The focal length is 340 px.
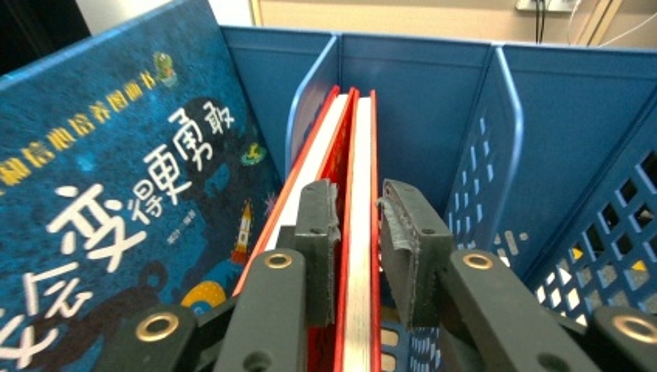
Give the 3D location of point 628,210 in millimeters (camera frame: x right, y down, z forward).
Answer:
(157, 13, 174)

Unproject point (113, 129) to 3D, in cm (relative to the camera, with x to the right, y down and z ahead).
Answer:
(-8.8, -2.3, 13.8)

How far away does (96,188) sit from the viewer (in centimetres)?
13.2

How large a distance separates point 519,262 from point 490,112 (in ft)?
0.553

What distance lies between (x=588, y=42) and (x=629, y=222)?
1.277m

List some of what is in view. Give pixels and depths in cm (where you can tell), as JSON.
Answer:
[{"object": "upright red book", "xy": [357, 140]}, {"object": "blue book", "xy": [132, 177], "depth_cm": 14.7}]

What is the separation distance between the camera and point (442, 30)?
1.175m

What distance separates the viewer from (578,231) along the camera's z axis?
21.5 cm

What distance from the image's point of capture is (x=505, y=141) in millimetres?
126

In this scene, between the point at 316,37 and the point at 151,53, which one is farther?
the point at 316,37

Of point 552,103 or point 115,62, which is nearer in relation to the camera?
point 115,62

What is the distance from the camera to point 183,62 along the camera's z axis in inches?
6.72

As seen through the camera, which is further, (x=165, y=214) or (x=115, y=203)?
(x=165, y=214)

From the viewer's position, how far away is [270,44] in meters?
0.197

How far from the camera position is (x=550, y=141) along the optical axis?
0.637ft

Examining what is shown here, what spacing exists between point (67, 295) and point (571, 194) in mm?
272

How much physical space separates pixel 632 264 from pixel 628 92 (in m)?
0.086

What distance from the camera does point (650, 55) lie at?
15.6 cm
